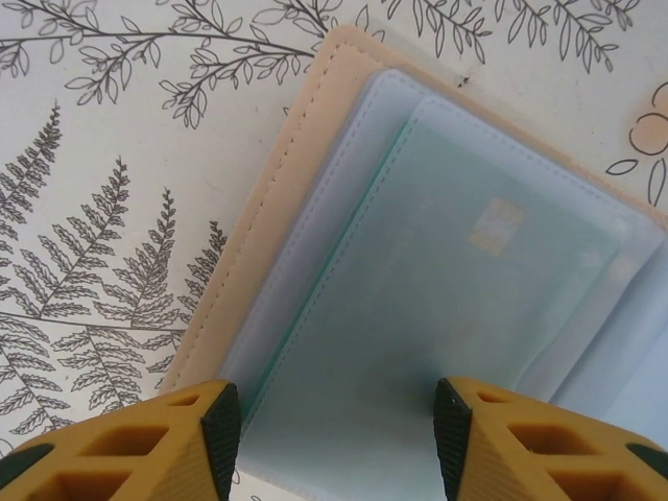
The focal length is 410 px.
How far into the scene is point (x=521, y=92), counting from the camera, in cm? about 9.0 centimeters
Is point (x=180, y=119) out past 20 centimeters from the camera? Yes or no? no
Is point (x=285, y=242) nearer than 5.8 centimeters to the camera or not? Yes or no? no
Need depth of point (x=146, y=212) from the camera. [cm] about 9.7 centimeters
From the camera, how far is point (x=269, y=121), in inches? about 3.6 inches
